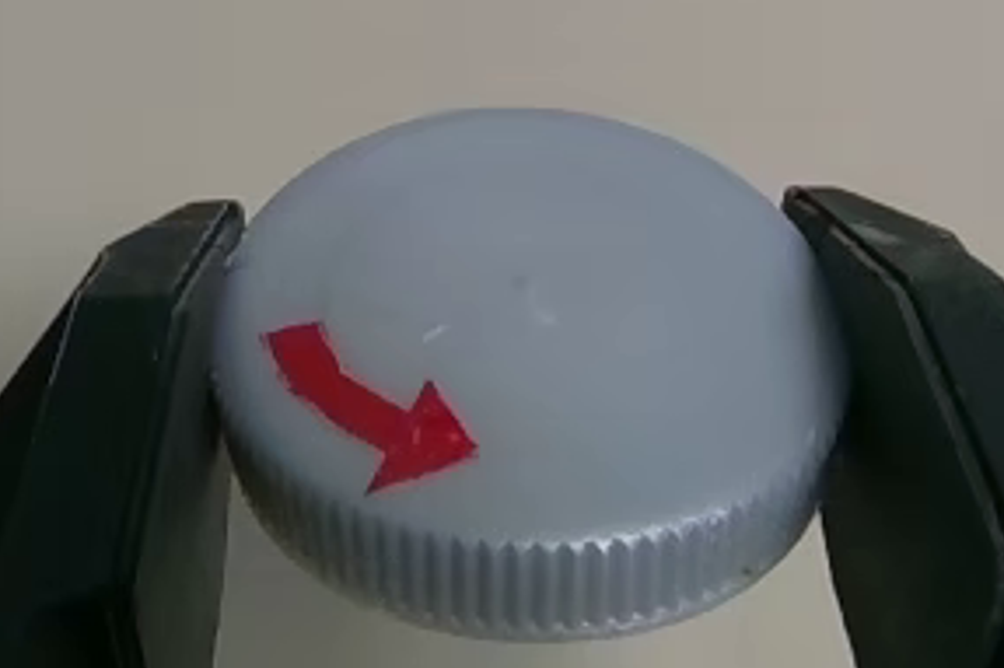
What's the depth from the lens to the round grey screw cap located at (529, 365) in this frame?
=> Looks like 10 cm.
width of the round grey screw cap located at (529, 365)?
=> It's about 5 cm across.
